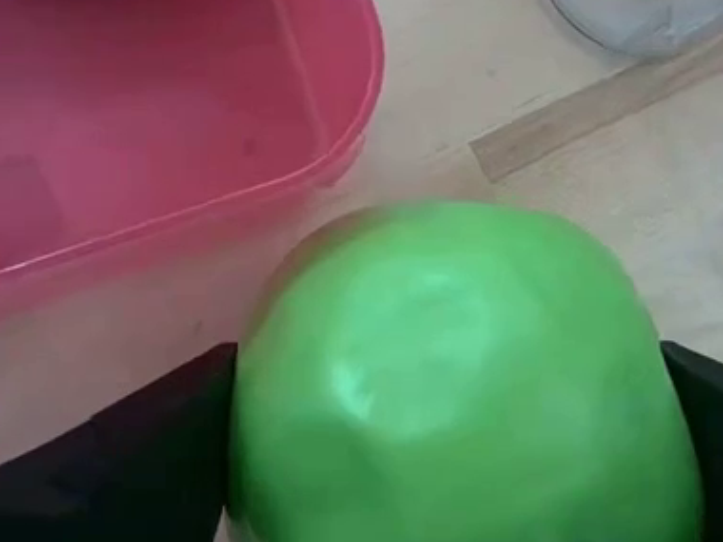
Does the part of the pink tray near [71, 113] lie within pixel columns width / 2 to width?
no
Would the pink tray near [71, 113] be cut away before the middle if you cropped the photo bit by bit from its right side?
no
